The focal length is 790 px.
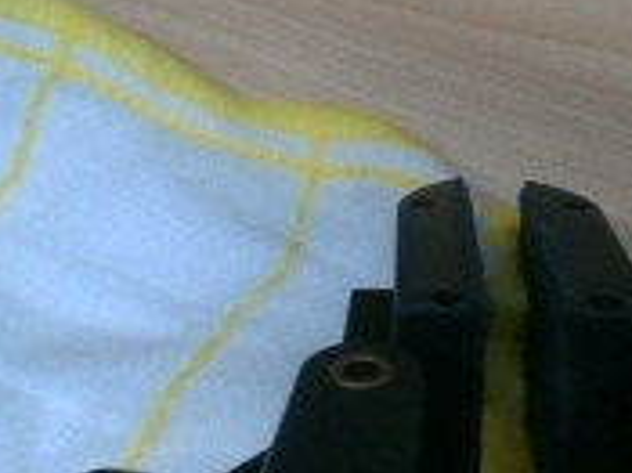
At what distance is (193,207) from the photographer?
10.7 cm

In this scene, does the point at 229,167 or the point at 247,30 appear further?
the point at 247,30

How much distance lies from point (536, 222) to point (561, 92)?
0.151ft

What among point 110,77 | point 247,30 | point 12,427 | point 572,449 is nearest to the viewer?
point 572,449

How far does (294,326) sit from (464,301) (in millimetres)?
29

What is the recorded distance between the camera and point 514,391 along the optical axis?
87 mm

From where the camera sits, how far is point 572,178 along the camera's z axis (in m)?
0.119

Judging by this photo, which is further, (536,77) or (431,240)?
(536,77)

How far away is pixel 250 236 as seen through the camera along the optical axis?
103 mm

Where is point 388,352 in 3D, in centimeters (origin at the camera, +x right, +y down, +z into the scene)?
(0.7, 1.1, 7.2)

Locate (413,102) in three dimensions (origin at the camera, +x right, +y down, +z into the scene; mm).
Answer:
(17, -23, 131)

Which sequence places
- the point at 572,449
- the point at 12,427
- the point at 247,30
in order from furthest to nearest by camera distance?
the point at 247,30 > the point at 12,427 > the point at 572,449

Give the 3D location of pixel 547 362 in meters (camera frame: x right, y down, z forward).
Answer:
(0.023, 0.013, 0.077)

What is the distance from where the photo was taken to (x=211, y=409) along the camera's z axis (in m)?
0.093

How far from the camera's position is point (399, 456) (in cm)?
6.0

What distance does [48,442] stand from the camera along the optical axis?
93mm

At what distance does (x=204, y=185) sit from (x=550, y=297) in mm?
52

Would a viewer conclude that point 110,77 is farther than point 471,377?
Yes

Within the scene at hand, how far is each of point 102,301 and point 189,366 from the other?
1.5 centimetres

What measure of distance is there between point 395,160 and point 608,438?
0.157 ft

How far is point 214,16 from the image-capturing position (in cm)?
14.8

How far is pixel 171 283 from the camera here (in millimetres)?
102

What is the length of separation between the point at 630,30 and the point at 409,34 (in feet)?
0.125
